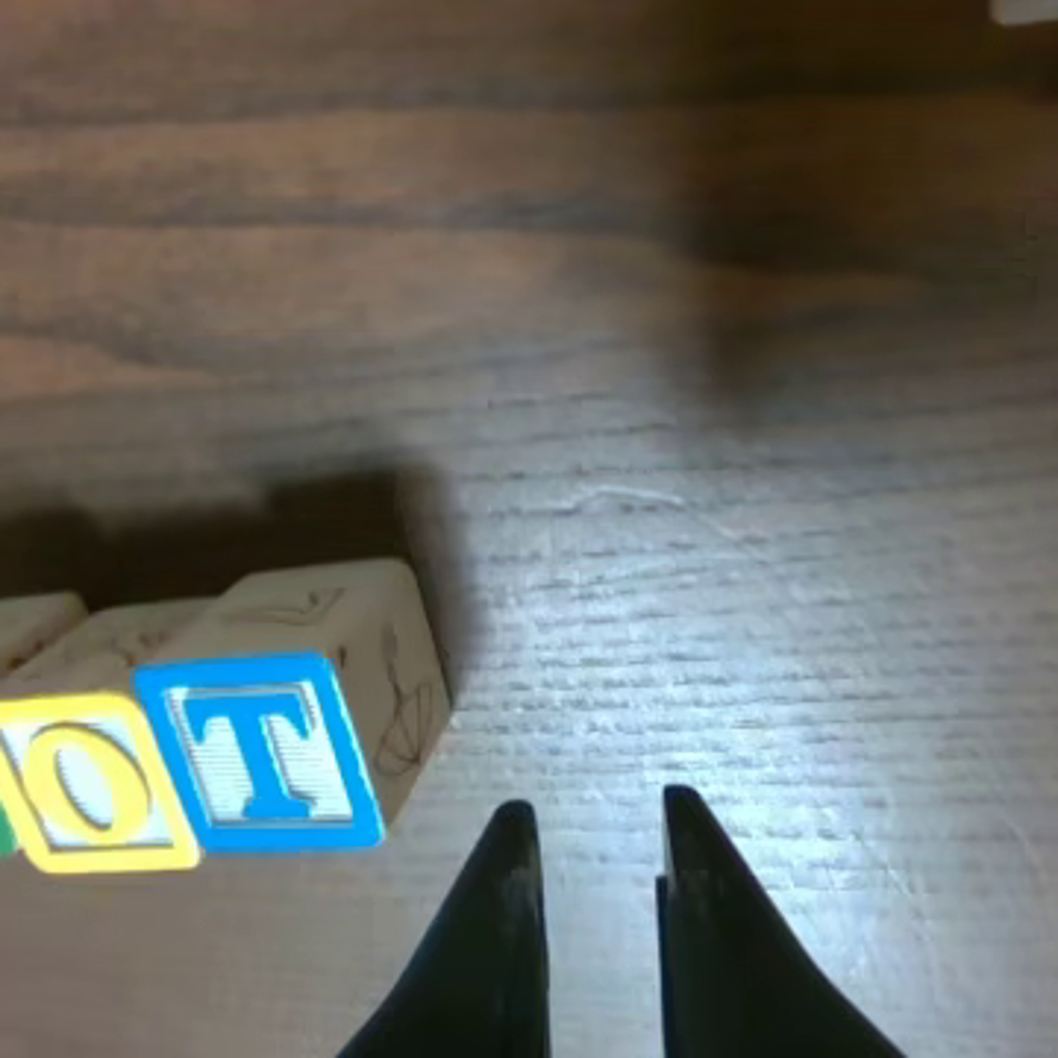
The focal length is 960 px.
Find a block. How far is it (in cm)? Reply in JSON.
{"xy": [292, 692], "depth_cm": 12.2}
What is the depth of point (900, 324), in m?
0.121
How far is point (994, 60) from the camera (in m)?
0.108
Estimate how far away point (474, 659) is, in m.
0.151
